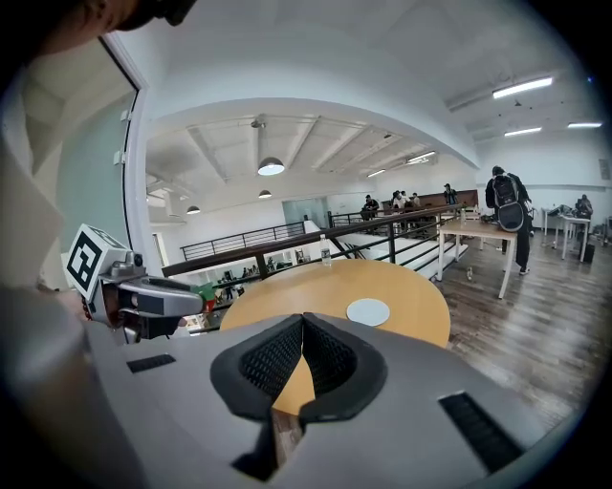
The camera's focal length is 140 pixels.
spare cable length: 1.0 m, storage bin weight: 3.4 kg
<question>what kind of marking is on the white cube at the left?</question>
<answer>a black and white square marker</answer>
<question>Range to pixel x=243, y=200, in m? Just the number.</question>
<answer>6.08</answer>
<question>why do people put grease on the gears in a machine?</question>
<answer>it cuts down friction and wear so the gears run smoothly and last longer.</answer>
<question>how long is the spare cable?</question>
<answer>1.0 m</answer>
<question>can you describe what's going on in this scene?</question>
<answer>a gripper is pointed at a round wooden table with a pale round plate on it, in an upstairs area with dark railings. another gripper device with a black and white marker is off to the left. people are sitting and standing around tables in the background.</answer>
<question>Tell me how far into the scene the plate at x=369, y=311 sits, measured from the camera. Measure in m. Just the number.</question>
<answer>0.48</answer>
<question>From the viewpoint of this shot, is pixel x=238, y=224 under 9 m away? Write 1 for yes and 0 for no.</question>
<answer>1</answer>
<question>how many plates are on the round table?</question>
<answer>just one</answer>
